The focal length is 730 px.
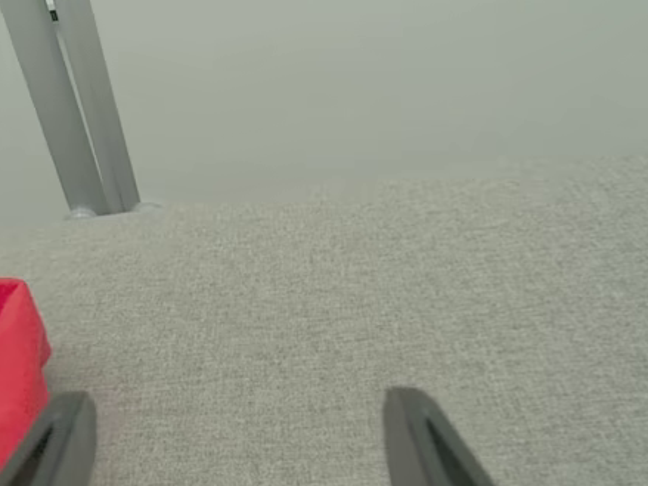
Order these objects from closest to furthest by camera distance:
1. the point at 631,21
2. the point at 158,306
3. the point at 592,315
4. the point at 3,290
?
the point at 3,290
the point at 592,315
the point at 158,306
the point at 631,21

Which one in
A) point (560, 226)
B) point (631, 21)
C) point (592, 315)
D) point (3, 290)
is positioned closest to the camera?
point (3, 290)

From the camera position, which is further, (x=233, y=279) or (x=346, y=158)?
(x=346, y=158)

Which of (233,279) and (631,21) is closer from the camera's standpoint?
(233,279)

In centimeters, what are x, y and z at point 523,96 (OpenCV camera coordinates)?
(16.4, -11.8, 66.3)

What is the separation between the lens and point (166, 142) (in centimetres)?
66.8

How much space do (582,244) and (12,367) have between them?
8.66 inches

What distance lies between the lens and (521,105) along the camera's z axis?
0.667 meters

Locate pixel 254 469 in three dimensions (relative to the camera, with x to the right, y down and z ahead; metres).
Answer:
(-0.019, 0.066, 0.205)

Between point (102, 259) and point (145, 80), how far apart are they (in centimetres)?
34.0

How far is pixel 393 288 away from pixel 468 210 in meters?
0.079

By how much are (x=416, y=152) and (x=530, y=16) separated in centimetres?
13.5

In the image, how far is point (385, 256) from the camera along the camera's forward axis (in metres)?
0.311

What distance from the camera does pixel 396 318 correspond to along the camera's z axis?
26.8cm

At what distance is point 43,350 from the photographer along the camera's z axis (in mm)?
234

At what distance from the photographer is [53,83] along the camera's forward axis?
64.4cm

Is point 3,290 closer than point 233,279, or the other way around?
point 3,290

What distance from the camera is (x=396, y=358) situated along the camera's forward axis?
0.247 m

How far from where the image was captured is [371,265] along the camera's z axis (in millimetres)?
305

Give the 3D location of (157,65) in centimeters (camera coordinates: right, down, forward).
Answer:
(-14.2, -15.0, 63.5)

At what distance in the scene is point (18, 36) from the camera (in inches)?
24.53

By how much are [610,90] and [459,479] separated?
2.072 ft

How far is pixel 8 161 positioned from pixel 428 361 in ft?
1.822
